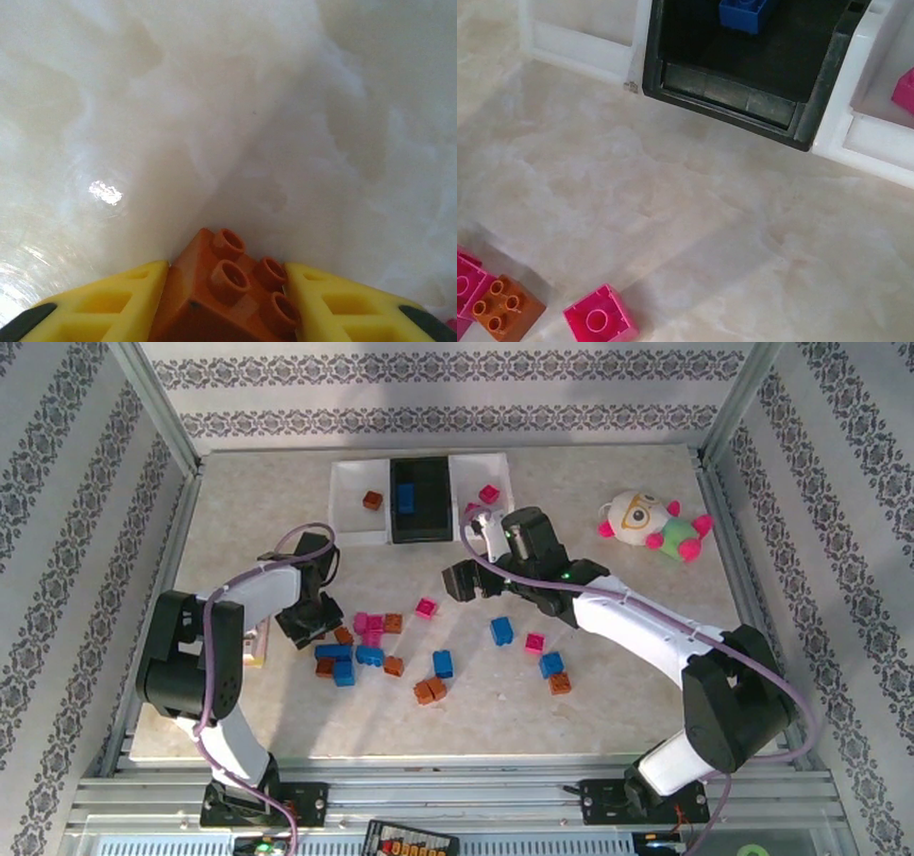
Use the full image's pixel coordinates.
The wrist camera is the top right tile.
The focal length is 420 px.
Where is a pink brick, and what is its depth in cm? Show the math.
Location: (599, 323)
Edge pixels: (574, 336), (627, 309)
Size in pixels = √((627 − 574)² + (336 − 309)²) = 59 px
Real size ≈ 3.4 cm
Depth = focal length × real size ÷ size in pixels = 420 × 3.4 ÷ 59 = 24.2 cm
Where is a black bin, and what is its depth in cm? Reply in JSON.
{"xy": [741, 104], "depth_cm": 25.7}
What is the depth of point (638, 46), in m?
0.276
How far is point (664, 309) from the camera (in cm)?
25.5
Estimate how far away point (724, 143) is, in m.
0.292
